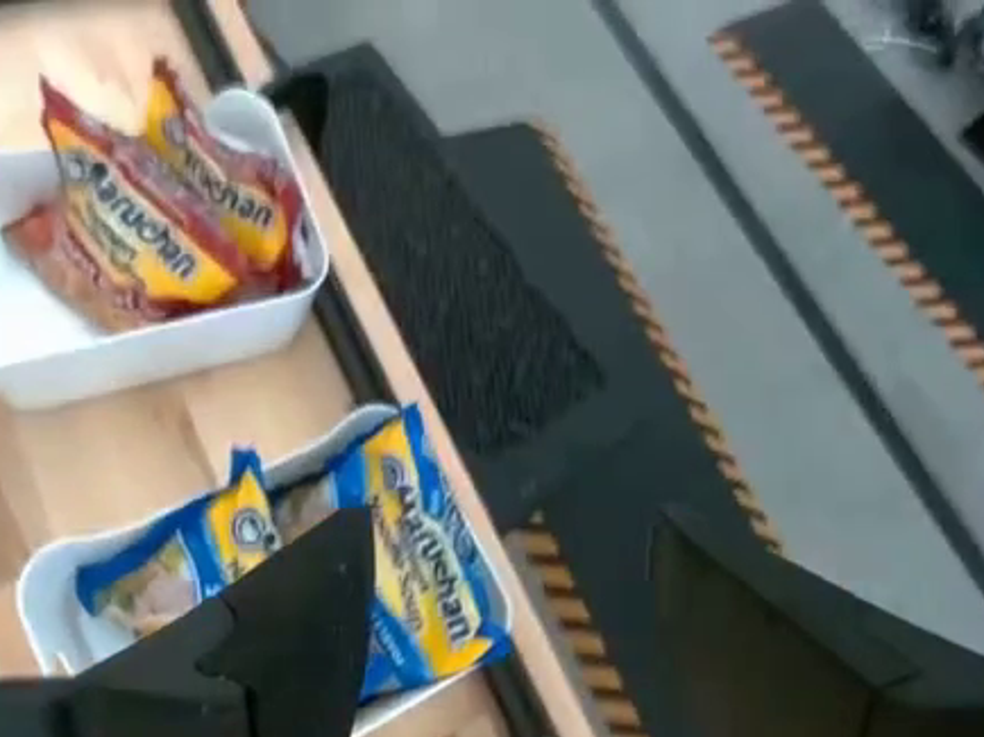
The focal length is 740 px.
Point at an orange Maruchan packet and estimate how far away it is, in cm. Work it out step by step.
Pixel: (239, 178)
Edges: (152, 79), (293, 245)
Apparent size = sqrt((293 - 152)^2 + (245 - 79)^2) = 218 px
Actual size ≈ 12.2 cm
Depth = focal length * actual size / apparent size = 740 * 12.2 / 218 = 41.4 cm
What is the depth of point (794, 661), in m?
0.071
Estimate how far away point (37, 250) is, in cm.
41.1
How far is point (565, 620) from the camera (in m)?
1.260
